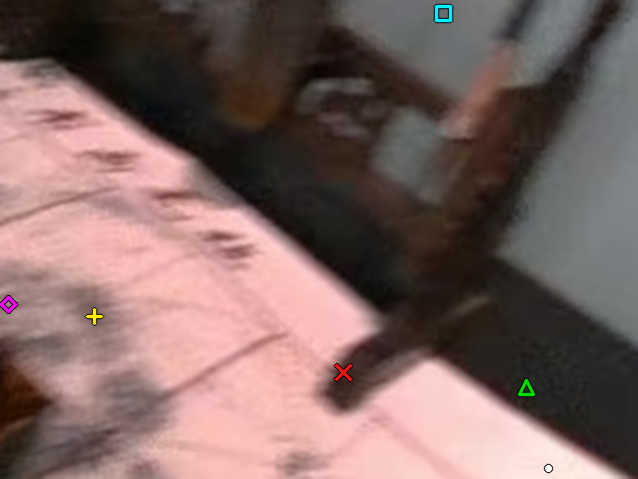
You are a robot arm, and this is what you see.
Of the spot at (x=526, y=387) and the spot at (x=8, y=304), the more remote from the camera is the spot at (x=526, y=387).
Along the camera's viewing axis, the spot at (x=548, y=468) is 14.6 inches out.
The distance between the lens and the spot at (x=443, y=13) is 19.3 inches.
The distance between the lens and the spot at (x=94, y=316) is 13.6 inches.
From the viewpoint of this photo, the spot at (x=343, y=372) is 13.9 inches away.
